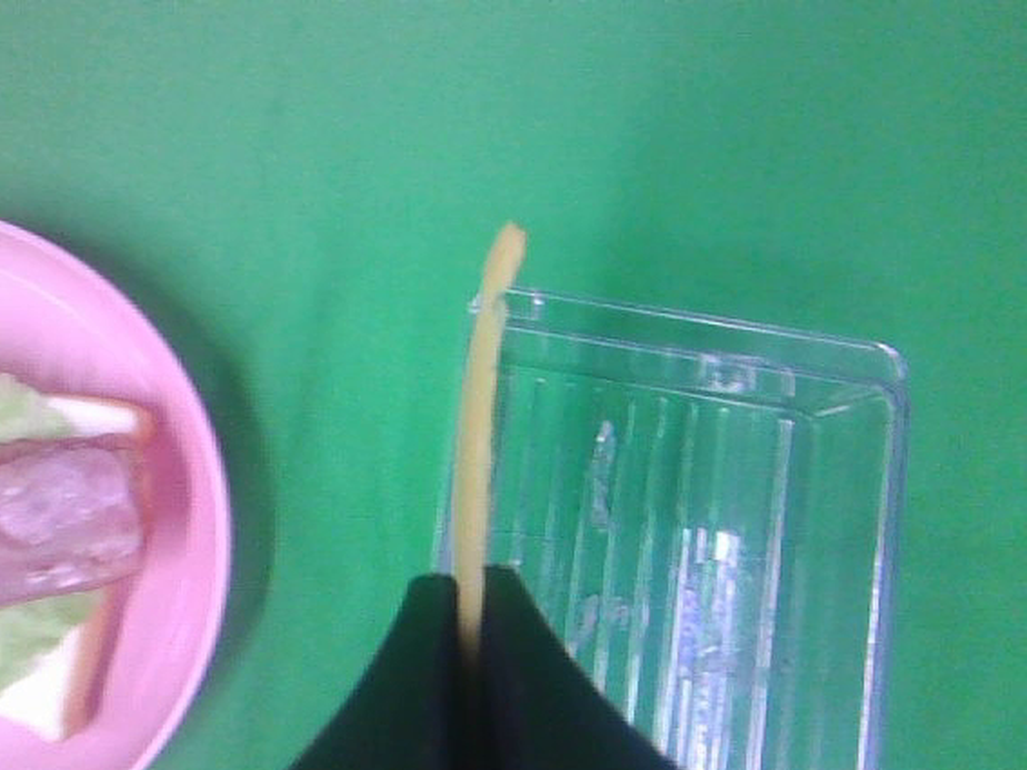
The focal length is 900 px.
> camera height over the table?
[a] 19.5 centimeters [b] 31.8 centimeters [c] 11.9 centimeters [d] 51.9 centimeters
[b]
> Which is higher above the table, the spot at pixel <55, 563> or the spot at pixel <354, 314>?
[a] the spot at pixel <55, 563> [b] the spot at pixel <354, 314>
[a]
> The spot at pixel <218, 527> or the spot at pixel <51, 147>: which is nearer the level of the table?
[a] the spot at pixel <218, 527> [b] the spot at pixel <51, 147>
[b]
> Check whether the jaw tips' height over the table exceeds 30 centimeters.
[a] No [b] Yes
[a]
